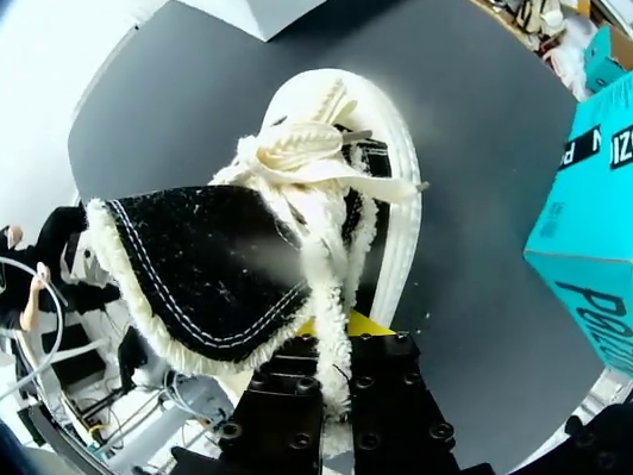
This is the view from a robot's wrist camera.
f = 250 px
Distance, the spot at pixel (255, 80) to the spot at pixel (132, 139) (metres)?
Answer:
0.212
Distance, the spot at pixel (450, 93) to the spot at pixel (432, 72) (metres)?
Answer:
0.034
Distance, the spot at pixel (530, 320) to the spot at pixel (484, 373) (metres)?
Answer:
0.084
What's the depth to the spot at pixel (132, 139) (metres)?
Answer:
0.284
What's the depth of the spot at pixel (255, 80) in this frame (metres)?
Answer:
0.253
